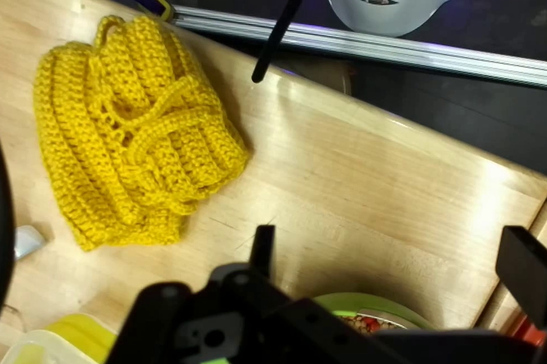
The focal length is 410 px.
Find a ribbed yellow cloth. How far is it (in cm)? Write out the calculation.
Location: (143, 148)
Endpoints: (76, 42), (180, 228)
Size in the image = sqrt((180 - 76)^2 + (228 - 42)^2) = 213 px
Actual size: about 17.6 cm
Depth = focal length * actual size / size in the image = 410 * 17.6 / 213 = 33.9 cm
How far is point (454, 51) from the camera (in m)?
0.460
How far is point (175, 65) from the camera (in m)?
0.313
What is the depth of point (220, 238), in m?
0.387
